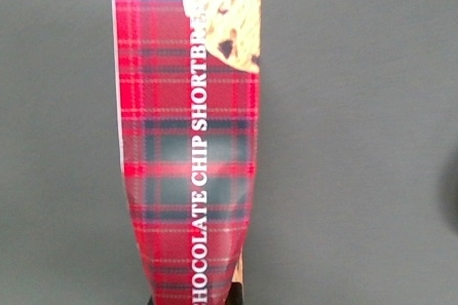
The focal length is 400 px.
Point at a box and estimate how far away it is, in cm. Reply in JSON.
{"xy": [190, 136], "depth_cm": 11.1}
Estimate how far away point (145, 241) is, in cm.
11.5
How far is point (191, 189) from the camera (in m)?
0.113
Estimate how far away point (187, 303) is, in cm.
11.8
